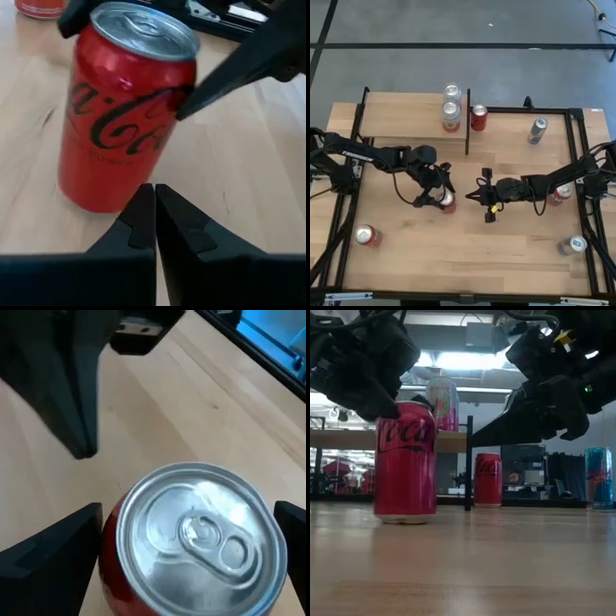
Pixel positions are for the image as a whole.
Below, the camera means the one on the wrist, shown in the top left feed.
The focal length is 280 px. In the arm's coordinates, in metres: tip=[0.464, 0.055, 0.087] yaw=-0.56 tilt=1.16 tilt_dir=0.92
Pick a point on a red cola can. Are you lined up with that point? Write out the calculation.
Red cola can: at (125, 115)
Spot straight below the gripper: (111, 281)
Error right in the picture ~ -0.013 m (as if seen from straight overhead; perspective puts the point's pixel right of the landing spot)
Error up in the picture ~ 0.036 m
Picture right, in the arm's axes = (cos(yaw), sin(yaw)) = (cos(-0.56), sin(-0.56)) = (0.847, -0.531)
Picture up, in the arm's axes = (-sin(yaw), cos(yaw)) = (0.531, 0.847)
Move = error right * picture right + error up * picture up = -0.013 * (0.847, -0.531) + 0.036 * (0.531, 0.847) = (0.008, 0.037) m
Goal = tip + move = (0.464, 0.055) + (0.008, 0.037) = (0.472, 0.092) m
Length of the move = sqrt(0.008**2 + 0.037**2) = 0.038 m
Lined up (within 0.02 m)? 0.038 >= 0.02, so no
